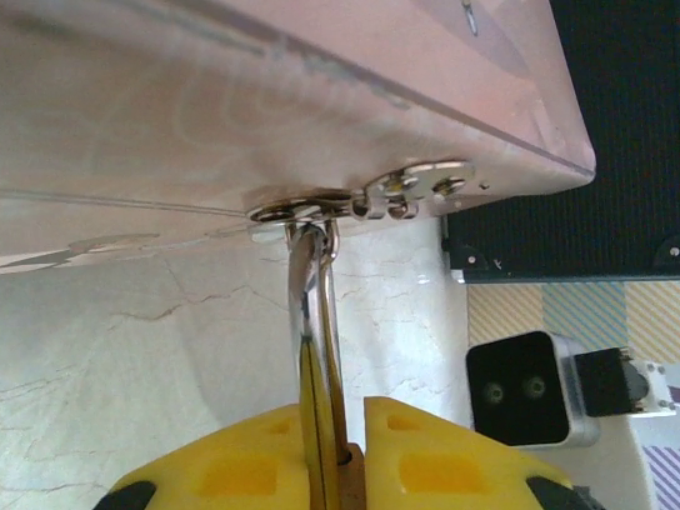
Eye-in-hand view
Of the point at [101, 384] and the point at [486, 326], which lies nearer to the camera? Closer: the point at [101, 384]
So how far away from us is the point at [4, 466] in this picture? I'd say 4.9 in.
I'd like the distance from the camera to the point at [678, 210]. It's about 15.1 in away.
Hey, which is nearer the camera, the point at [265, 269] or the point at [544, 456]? The point at [544, 456] is closest.
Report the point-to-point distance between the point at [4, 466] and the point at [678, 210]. About 17.5 in apart.
